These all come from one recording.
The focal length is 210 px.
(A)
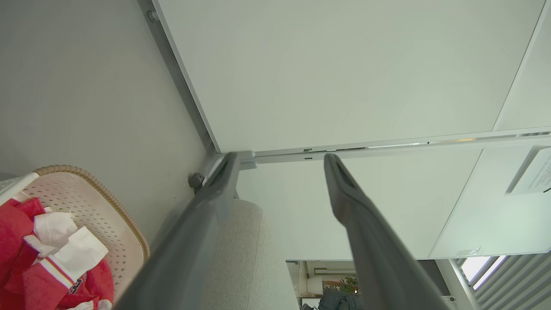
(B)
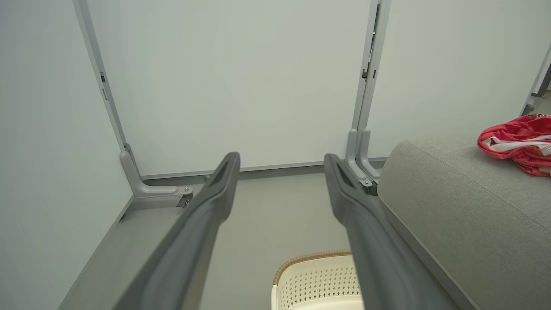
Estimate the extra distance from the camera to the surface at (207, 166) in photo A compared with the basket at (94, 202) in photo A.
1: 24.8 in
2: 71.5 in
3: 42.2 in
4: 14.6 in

1

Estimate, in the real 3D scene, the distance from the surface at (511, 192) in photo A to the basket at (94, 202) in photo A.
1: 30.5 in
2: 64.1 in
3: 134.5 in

2

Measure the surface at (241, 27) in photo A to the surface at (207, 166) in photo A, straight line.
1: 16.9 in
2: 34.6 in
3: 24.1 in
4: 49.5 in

3

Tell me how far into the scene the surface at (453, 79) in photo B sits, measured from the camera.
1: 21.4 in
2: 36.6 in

2

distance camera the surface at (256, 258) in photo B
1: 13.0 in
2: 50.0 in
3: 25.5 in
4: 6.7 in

3

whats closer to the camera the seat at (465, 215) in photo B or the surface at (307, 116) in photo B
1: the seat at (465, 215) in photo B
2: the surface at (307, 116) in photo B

1

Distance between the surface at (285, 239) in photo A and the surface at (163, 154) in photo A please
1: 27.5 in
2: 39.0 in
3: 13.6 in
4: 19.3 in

2

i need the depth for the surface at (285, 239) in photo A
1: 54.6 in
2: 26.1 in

1

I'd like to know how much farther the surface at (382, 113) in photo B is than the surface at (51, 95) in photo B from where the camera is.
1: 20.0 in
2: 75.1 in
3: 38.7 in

1

